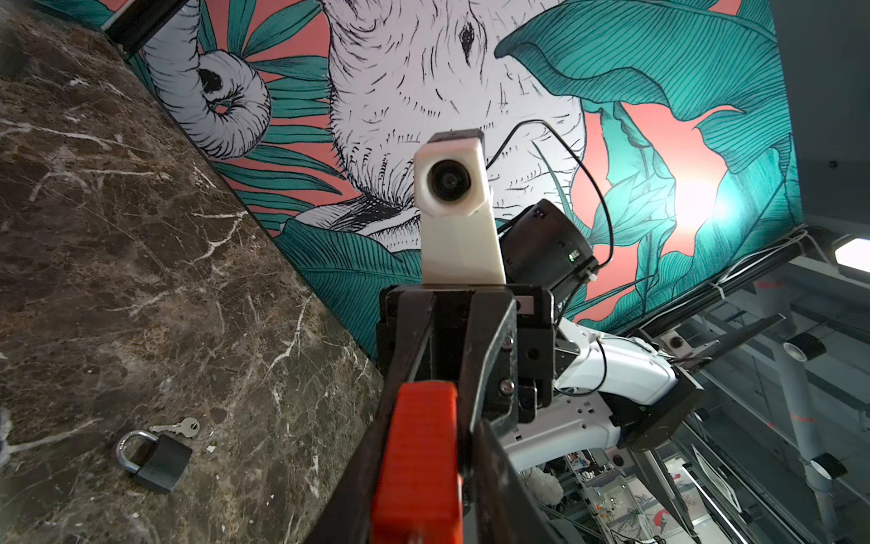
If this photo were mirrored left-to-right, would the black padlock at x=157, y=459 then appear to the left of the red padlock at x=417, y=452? No
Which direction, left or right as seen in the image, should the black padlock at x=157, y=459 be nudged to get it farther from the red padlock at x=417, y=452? Left
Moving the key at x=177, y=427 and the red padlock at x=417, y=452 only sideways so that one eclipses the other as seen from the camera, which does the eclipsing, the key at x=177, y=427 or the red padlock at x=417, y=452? The red padlock
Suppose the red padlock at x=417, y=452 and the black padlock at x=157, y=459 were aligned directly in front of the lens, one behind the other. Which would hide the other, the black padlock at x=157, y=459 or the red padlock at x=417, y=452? The red padlock
